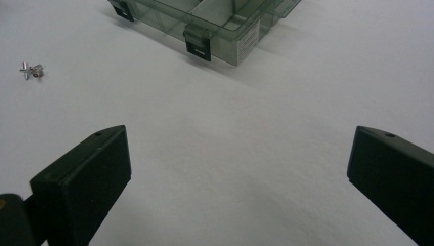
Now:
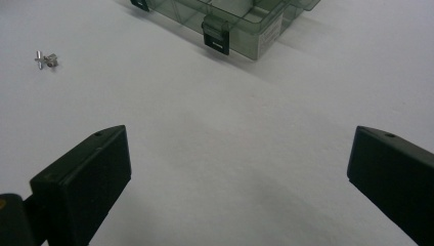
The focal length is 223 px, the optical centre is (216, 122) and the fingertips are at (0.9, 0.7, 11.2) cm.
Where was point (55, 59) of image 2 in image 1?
[41, 69]
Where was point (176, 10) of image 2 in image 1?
[159, 20]
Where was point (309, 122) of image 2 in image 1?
[288, 122]
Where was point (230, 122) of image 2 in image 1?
[213, 125]
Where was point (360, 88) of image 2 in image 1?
[335, 89]
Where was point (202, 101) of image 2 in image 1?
[186, 106]
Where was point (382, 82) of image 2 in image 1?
[354, 83]
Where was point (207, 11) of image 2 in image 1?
[188, 20]
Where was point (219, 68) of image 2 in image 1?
[202, 74]
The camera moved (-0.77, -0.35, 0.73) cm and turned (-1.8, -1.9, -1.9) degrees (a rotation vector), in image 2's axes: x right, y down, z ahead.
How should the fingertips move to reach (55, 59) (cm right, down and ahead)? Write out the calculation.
Match in image 1: (41, 69)
Lens distortion: small
With the camera's turn undone = (41, 69) rotated by (1.8, 1.9, 1.9) degrees = (53, 57)
Shift in x = 53 - 55 = -2 px, too small to triangulate
Depth by eye ≈ 23.9 cm
Right of the camera ≈ -17.4 cm
Down from the camera ≈ -6.9 cm
From the fingertips = (right, down, depth) - fingertips = (-17.4, -6.9, 23.9) - (0.9, 0.7, 11.2) = (-18.3, -7.6, 12.7) cm
Between the fingers? no
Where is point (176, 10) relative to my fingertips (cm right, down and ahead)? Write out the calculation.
Match in image 1: (159, 20)
Lens distortion: small
With the camera's turn undone = (159, 20) rotated by (1.8, 1.9, 1.9) degrees = (170, 10)
Shift in x = 170 - 176 = -6 px, too small to triangulate
Depth by eye ≈ 21.9 cm
Right of the camera = (x - centre x) · depth / focal length = (176 - 216) · 21.9 / 223 = -3.9 cm
Down from the camera = (y - centre y) · depth / focal length = (10 - 122) · 21.9 / 223 = -11.0 cm
From the fingertips = (right, down, depth) - fingertips = (-3.9, -11.0, 21.9) - (0.9, 0.7, 11.2) = (-4.8, -11.7, 10.7) cm
Between the fingers? no
